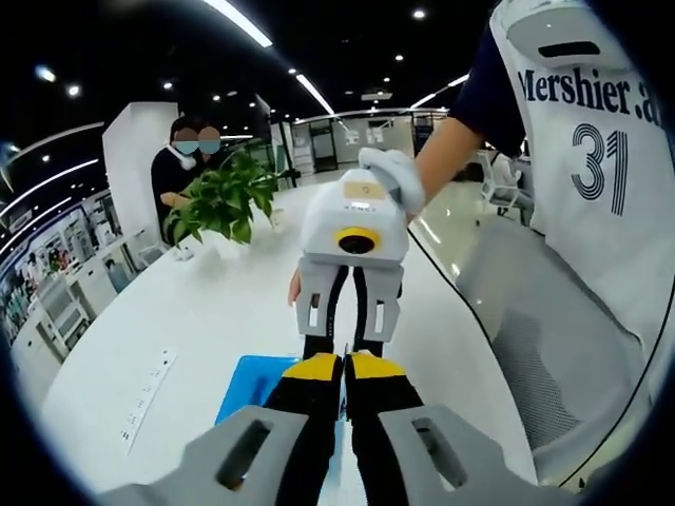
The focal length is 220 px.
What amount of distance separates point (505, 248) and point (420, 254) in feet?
0.819

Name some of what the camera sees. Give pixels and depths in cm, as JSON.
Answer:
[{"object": "potted plant", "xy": [223, 201], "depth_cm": 54.8}]

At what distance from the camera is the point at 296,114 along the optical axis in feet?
16.574

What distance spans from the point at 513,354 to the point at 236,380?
0.413 m

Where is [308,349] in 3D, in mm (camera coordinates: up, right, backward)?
(-73, -24, -159)

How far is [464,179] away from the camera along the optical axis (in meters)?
4.190

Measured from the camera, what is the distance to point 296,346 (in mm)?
347

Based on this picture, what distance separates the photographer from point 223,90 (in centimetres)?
273.2

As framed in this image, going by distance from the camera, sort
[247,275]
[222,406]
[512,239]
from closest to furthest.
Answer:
[222,406] → [512,239] → [247,275]

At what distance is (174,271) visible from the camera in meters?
0.690

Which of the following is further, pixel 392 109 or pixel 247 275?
pixel 392 109

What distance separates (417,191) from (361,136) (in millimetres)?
6024

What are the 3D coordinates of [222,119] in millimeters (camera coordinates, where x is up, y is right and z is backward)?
(2948, -2590, -3702)

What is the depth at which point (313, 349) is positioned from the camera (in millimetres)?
158

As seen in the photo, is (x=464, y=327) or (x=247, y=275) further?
(x=247, y=275)

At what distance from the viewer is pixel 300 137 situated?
5349 millimetres

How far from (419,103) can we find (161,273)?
21.333 feet

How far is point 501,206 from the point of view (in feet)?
6.286
